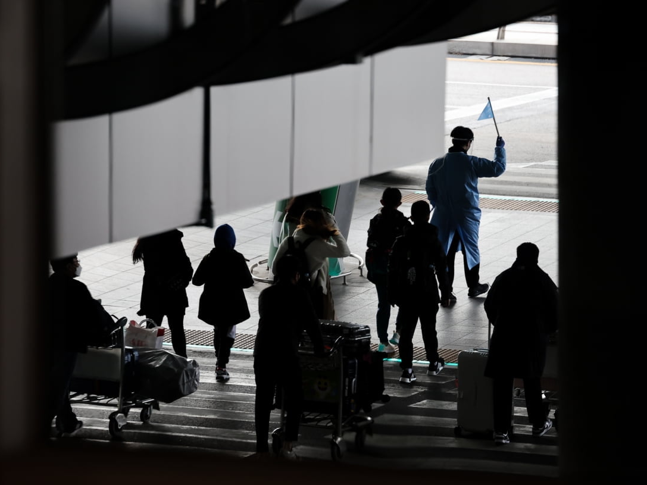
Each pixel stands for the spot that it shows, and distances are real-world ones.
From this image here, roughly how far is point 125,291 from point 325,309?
791 cm

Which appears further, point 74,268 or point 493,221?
point 493,221

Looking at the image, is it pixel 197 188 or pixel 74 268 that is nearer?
pixel 197 188

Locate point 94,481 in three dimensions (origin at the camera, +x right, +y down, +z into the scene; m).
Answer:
(-0.31, 0.32, 2.54)

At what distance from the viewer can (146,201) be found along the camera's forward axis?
363 inches

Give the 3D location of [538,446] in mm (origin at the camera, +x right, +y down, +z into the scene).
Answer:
(1575, 1492, 13811)

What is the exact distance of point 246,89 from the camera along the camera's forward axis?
9985mm

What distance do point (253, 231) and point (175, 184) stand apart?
1990 cm

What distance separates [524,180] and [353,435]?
2230 centimetres

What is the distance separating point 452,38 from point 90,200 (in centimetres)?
405

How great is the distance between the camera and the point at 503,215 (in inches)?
1200

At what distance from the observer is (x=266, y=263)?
2541cm

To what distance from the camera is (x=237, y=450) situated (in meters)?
13.8

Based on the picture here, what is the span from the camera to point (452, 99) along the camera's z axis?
158ft

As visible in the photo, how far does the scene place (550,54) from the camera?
4512 centimetres

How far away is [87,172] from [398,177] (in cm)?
2985

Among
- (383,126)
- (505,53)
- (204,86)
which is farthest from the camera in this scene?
(505,53)

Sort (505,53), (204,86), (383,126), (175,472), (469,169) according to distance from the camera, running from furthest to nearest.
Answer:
(505,53)
(469,169)
(383,126)
(204,86)
(175,472)

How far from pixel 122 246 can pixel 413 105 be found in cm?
1755

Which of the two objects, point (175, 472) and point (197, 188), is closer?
point (175, 472)

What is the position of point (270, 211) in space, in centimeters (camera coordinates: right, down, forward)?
(-93, -54, 3322)

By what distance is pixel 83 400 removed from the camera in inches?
588

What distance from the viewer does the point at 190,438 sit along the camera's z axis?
14.4 meters
